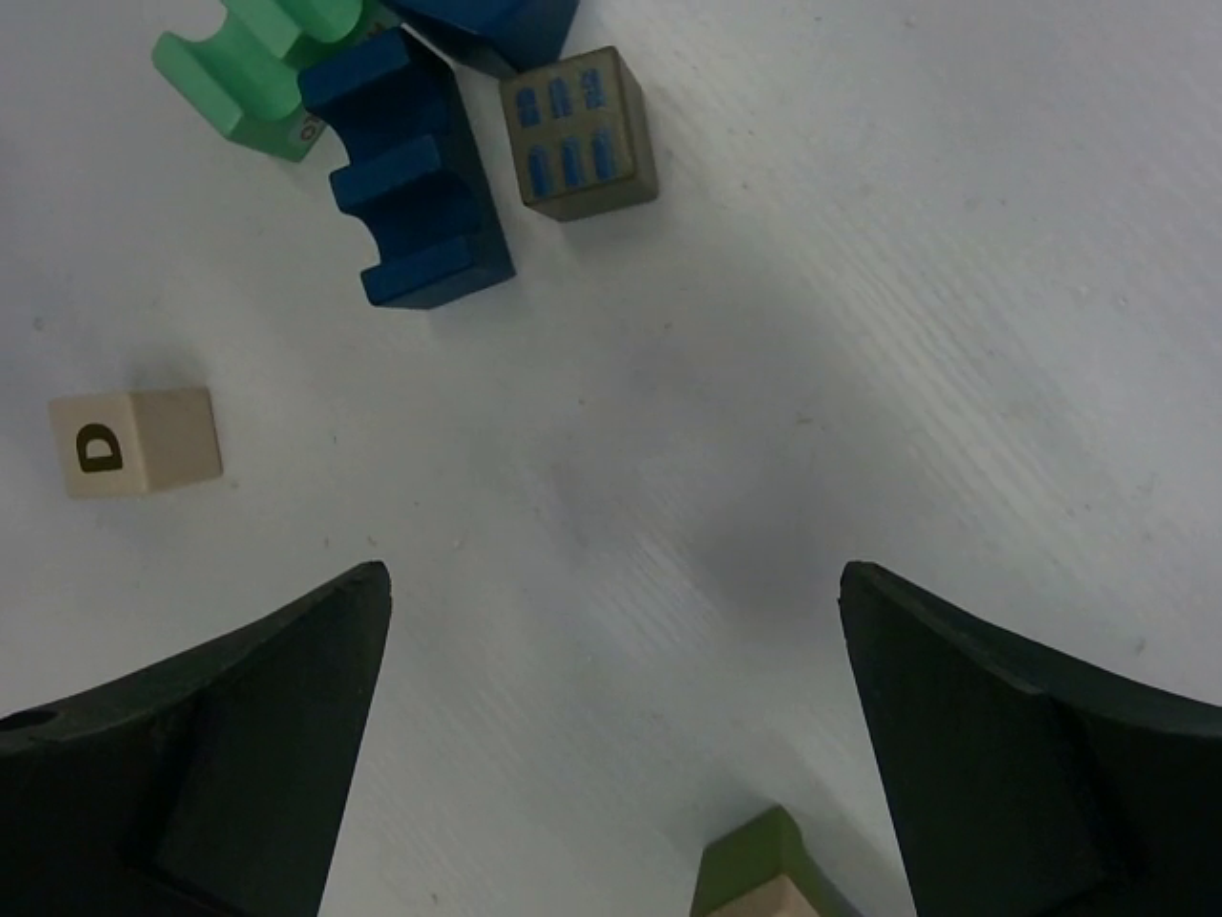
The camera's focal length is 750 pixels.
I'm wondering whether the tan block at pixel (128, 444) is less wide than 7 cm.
Yes

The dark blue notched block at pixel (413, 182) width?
4 cm

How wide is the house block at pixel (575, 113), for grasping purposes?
3 cm

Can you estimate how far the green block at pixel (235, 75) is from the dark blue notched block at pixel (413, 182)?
6 cm

